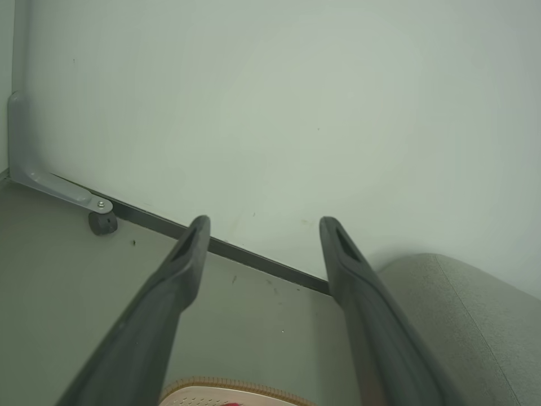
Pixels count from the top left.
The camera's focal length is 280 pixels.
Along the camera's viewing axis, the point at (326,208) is 65.2 cm out.
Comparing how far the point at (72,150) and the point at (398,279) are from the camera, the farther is the point at (398,279).
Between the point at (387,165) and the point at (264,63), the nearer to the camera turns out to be the point at (264,63).
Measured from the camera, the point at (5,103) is 44.4 cm away.
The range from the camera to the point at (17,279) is 45.6 cm.
